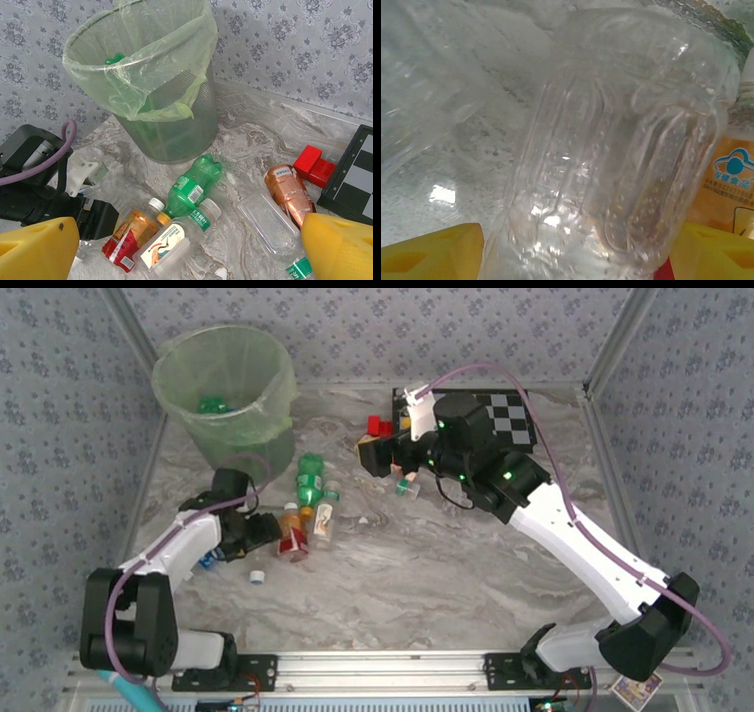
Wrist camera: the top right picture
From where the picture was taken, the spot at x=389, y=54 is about 0.10 m away.
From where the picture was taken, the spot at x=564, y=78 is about 0.11 m away.
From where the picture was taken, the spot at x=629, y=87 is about 0.11 m away.
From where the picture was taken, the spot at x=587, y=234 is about 0.11 m away.
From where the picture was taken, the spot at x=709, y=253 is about 0.07 m away.
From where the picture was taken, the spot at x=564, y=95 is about 0.11 m away.
